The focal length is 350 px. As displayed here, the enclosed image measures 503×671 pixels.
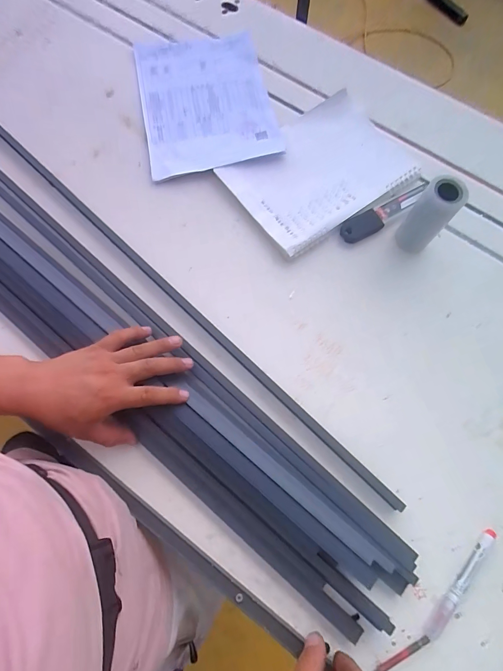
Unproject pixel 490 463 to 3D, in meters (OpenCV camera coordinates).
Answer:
(0.290, 0.155, 0.427)

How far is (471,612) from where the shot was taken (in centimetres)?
38.7

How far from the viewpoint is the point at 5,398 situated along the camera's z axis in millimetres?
350

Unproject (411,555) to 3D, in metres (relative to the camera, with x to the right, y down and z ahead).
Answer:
(0.174, 0.240, 0.384)

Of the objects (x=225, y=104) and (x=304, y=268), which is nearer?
(x=304, y=268)

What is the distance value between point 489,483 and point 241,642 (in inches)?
43.42

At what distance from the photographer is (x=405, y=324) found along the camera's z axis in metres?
0.481

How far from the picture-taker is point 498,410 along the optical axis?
44.4 cm

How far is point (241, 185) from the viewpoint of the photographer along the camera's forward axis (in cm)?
52.0

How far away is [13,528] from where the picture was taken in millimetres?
252

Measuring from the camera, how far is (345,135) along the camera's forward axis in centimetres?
55.0

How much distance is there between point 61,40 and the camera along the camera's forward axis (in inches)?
25.73

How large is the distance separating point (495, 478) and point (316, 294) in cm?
31.2

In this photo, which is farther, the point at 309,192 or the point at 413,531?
the point at 309,192

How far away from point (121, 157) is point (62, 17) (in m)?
0.329

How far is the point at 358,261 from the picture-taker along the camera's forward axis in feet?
1.655

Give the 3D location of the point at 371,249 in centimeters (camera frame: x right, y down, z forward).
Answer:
(17.3, -12.3, 50.7)

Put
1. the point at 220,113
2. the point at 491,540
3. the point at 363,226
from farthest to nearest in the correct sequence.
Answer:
1. the point at 220,113
2. the point at 363,226
3. the point at 491,540

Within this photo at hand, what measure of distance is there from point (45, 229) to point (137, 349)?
0.248 meters

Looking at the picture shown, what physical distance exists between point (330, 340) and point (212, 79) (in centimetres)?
48.1

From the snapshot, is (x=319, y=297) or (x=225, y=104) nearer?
(x=319, y=297)

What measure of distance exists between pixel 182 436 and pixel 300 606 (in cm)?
22.3

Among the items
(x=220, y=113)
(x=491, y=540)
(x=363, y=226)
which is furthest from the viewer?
(x=220, y=113)
